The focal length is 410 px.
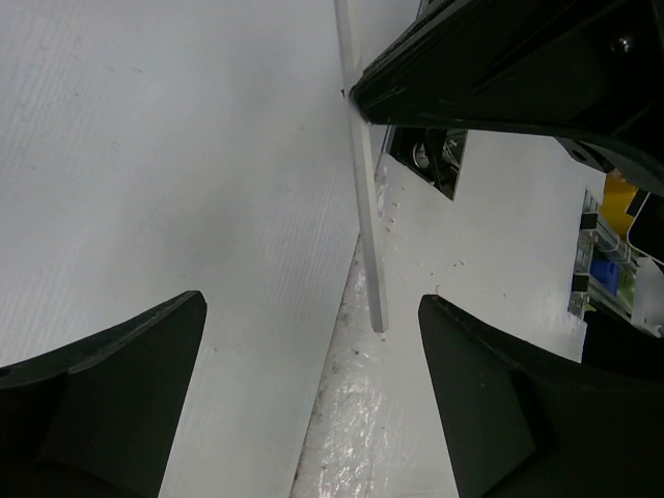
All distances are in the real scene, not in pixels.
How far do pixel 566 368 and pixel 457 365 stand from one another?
0.117ft

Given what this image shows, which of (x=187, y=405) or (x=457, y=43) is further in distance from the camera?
(x=187, y=405)

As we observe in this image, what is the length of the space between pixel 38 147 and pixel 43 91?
33 mm

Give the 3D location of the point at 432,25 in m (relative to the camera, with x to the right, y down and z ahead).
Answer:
(0.030, -0.066, 0.115)

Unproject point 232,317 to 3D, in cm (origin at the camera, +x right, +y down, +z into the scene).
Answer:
(-7.2, 4.8, 30.9)

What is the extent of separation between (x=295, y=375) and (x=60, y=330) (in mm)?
179

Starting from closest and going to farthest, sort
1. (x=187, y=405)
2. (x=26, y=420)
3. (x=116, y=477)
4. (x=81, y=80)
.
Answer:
(x=26, y=420) → (x=116, y=477) → (x=81, y=80) → (x=187, y=405)

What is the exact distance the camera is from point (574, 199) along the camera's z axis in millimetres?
712

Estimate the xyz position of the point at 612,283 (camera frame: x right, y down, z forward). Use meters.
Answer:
(0.566, 0.057, 0.798)

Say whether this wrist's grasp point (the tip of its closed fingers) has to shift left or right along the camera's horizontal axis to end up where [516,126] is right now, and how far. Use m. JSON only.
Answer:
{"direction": "right", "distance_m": 0.065}

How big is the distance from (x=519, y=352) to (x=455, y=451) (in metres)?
0.041

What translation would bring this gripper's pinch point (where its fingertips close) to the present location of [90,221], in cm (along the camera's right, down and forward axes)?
(-14.1, -3.8, 9.9)

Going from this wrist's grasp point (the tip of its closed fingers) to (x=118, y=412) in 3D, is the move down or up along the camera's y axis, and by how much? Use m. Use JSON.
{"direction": "down", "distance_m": 0.018}

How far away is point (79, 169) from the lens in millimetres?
244

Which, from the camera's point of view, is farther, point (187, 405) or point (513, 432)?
point (187, 405)

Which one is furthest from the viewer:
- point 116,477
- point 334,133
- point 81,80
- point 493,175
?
point 493,175

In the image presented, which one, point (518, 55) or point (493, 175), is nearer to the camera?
point (518, 55)

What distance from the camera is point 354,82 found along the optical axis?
0.133 metres

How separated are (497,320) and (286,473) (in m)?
0.353

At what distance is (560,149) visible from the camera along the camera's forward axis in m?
0.675

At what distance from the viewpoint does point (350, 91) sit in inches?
4.95

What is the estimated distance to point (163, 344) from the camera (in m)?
0.112

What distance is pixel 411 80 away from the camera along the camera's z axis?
0.391ft

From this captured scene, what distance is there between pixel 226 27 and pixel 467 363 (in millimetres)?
304

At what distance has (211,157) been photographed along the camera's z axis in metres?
0.297

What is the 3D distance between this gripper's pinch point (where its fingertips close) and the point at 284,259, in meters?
0.191

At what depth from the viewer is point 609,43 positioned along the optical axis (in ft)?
0.389
